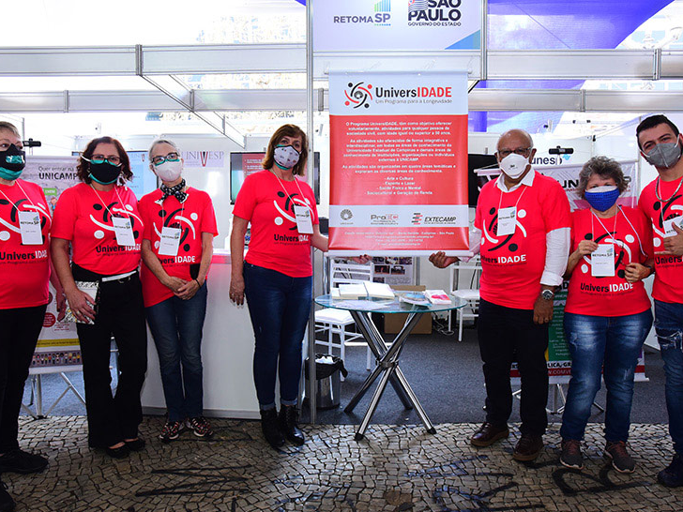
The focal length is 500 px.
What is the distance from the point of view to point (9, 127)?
2319 mm

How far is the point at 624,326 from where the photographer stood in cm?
240

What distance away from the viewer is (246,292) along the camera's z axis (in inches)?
110

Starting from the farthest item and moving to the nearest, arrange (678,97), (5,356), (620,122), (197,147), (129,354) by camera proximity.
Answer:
(197,147) → (620,122) → (678,97) → (129,354) → (5,356)

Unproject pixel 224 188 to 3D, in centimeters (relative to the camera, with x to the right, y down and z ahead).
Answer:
(-178, -103, 765)

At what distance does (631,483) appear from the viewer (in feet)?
7.93

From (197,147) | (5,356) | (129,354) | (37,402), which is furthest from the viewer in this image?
(197,147)

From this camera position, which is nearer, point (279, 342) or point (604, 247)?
point (604, 247)

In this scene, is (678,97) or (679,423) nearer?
(679,423)

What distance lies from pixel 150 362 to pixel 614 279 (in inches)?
106

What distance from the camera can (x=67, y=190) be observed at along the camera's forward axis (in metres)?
2.49

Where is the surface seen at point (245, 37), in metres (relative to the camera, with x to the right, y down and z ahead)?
(-1.15, -2.62, 6.00)

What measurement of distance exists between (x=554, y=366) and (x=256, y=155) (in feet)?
16.4

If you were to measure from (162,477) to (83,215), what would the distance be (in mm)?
1335

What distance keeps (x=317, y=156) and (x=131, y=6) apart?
3095 mm

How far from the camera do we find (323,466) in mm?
2589

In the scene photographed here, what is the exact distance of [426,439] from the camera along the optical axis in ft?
9.67

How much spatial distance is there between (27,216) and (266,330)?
1254 mm

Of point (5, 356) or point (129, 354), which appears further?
point (129, 354)

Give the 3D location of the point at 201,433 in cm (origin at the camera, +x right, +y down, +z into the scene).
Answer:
(-81, 102, 291)

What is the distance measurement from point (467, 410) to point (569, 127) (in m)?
5.50

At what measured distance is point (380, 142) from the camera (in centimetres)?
292

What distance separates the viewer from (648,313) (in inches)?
96.6
